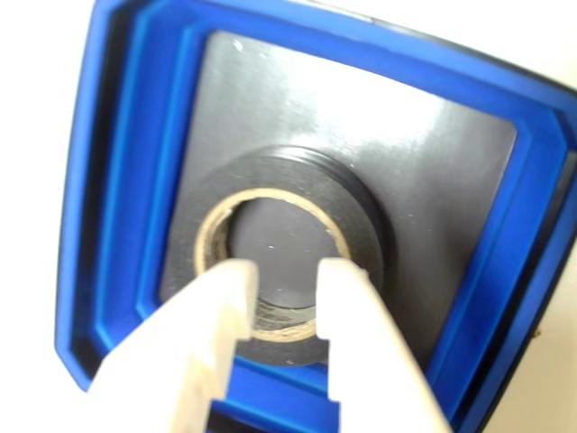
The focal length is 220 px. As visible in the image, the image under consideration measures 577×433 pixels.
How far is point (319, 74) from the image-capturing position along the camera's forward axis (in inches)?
6.34

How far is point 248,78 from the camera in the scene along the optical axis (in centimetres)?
16.9

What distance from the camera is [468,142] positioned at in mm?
153

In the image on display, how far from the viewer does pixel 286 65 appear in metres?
0.16

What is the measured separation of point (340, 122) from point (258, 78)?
7.0 centimetres

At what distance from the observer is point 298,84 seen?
0.539ft

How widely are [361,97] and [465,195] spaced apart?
0.334 feet

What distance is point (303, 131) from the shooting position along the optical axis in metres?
0.17

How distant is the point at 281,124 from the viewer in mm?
171

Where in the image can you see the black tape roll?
[360,217]

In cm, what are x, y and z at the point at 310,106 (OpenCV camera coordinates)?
(2.1, -8.2, 16.5)

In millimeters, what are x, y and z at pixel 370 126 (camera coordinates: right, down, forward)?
(64, -65, 161)

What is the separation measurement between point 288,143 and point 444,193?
0.12 metres

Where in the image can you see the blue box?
(136, 180)

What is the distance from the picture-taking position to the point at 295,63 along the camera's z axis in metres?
0.16
